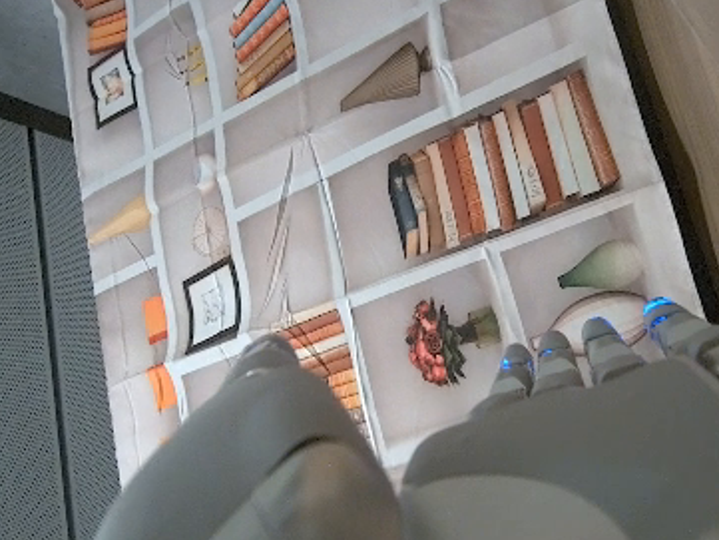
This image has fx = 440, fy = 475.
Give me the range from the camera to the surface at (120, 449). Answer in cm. About 73.8 centimetres
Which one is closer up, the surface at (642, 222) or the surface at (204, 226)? The surface at (642, 222)
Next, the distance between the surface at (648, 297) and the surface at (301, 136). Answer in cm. About 47.8 centimetres
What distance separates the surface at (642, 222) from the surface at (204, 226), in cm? About 59.2 centimetres
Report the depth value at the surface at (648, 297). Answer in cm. About 41.5 centimetres
